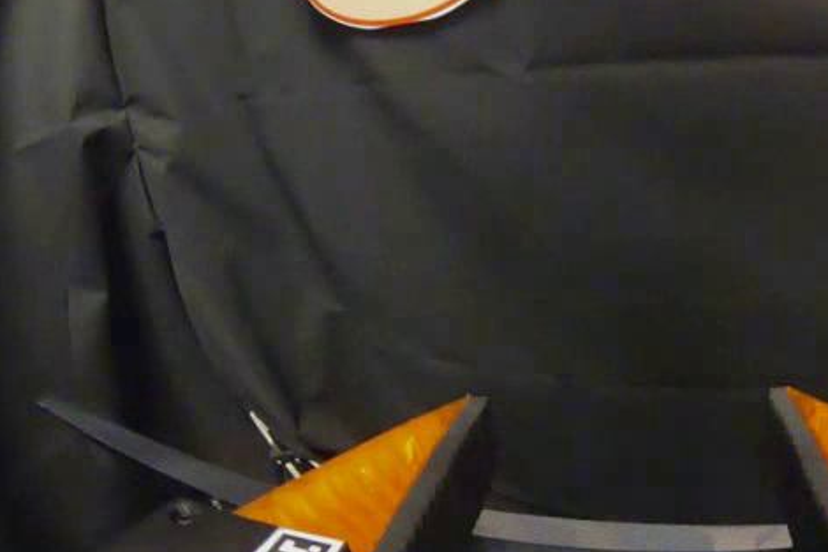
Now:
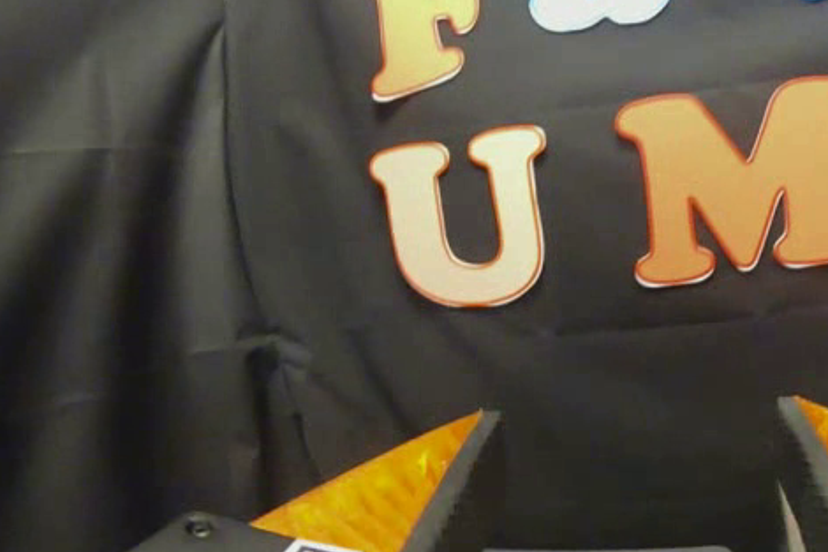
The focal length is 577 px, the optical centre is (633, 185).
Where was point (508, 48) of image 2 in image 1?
out of view
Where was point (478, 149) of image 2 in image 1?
out of view
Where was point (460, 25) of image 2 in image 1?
out of view
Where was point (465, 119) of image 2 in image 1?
out of view
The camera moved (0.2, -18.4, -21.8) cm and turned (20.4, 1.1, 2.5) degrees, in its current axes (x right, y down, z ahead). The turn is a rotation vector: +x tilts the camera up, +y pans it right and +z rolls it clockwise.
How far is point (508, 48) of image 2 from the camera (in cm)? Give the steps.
Same point in image 1: out of view, so can't triangulate
Depth ~ 68.3 cm
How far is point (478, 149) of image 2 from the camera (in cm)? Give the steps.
Same point in image 1: out of view, so can't triangulate
Depth ~ 67.2 cm
